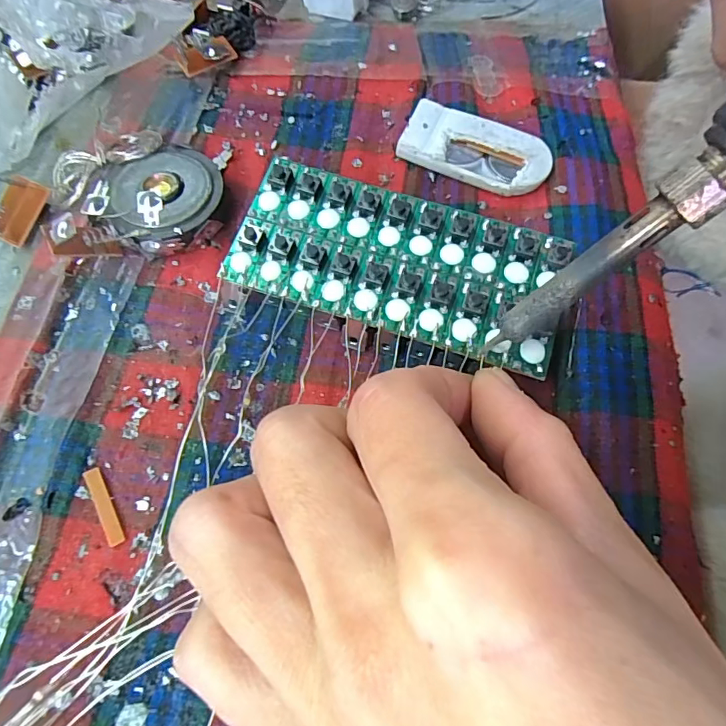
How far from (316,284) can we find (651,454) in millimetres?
102

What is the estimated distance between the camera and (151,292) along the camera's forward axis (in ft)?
0.511

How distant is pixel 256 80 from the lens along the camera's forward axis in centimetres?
19.3

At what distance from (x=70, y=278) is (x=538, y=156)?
15.8 cm

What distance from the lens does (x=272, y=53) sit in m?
0.198

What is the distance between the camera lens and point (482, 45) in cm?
20.1

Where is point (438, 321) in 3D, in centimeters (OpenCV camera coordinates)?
(2.1, -1.1, 13.6)

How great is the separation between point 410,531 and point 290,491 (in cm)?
2.7

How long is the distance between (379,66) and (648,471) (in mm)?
173

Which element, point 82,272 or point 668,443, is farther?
point 82,272

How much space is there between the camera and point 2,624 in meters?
0.118

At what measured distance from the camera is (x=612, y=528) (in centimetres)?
8.9

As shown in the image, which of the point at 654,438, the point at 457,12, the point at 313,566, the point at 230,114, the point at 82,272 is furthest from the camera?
the point at 457,12

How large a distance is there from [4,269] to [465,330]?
0.150 m

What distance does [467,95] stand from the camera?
189mm

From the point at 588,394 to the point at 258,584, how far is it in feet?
0.337

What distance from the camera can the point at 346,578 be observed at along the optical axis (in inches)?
2.88

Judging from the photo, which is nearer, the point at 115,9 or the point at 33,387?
the point at 33,387

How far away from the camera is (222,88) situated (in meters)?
0.191

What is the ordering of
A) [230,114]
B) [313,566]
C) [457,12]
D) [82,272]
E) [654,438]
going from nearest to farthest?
[313,566], [654,438], [82,272], [230,114], [457,12]

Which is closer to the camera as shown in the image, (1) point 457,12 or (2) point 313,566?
(2) point 313,566

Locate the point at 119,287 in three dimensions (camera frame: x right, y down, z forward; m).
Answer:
(-0.077, -0.024, 0.157)

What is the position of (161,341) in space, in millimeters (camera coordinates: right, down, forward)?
(-61, -7, 149)
